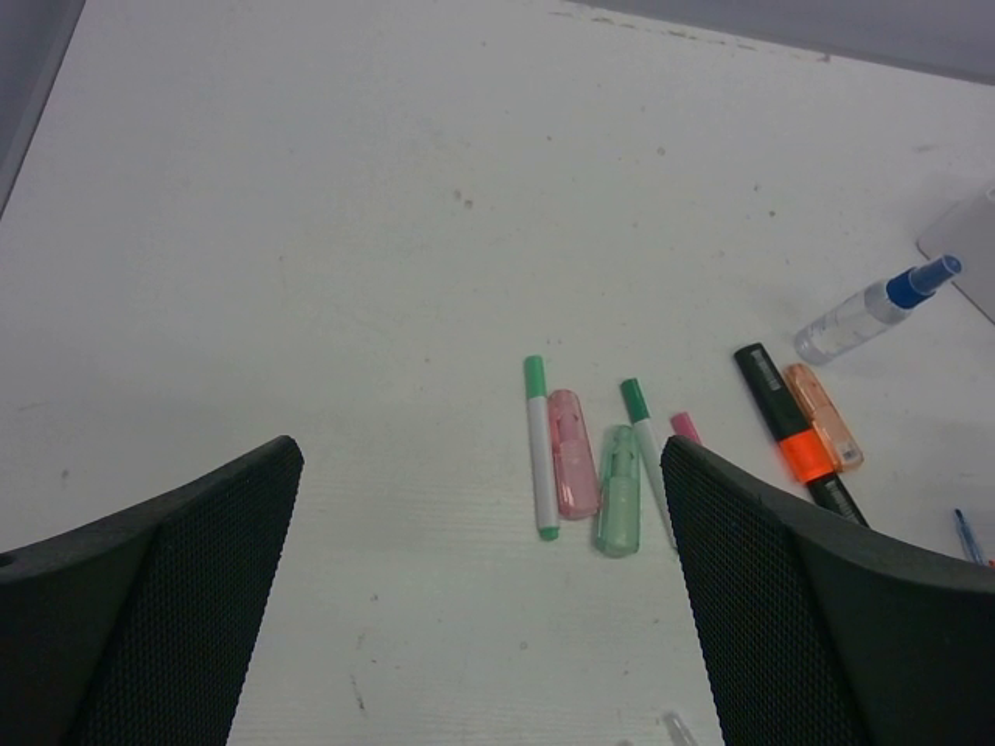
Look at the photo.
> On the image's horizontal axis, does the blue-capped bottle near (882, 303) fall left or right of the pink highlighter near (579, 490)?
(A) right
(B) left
A
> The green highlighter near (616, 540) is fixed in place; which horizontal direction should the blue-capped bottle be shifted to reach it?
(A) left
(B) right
A
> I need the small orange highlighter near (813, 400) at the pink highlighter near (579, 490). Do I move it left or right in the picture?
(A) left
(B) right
A
